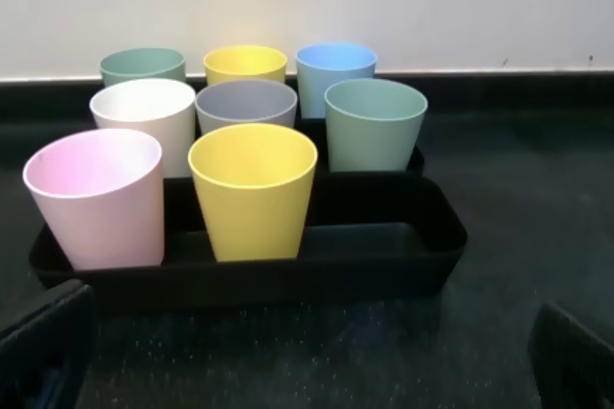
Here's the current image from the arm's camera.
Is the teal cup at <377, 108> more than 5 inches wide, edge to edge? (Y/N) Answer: N
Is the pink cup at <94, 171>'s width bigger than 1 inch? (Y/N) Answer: Y
